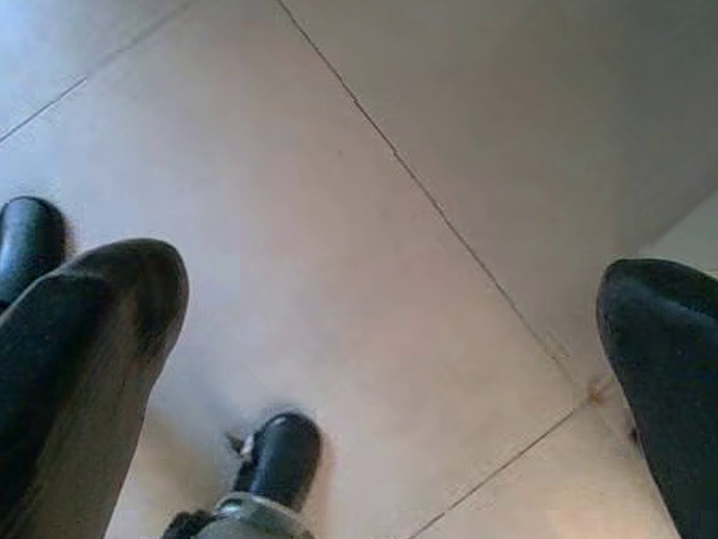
I want to know how far pixel (374, 139) is from the camera. In cm, please. A rough figure will do. Format: JSON
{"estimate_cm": 65}
Less than 110cm between the lens and pixel (271, 359)? Format: JSON
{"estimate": true}
the camera and pixel (587, 531) more than 32cm apart? Format: JSON
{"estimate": true}
At what distance from the camera does pixel (510, 336) appear in cm? A rough figure will do. Format: JSON
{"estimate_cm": 67}
